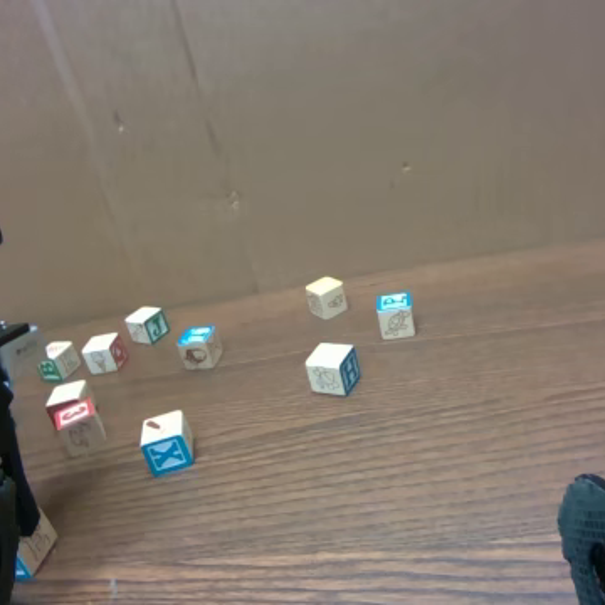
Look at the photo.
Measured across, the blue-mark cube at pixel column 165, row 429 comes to 37 millimeters.
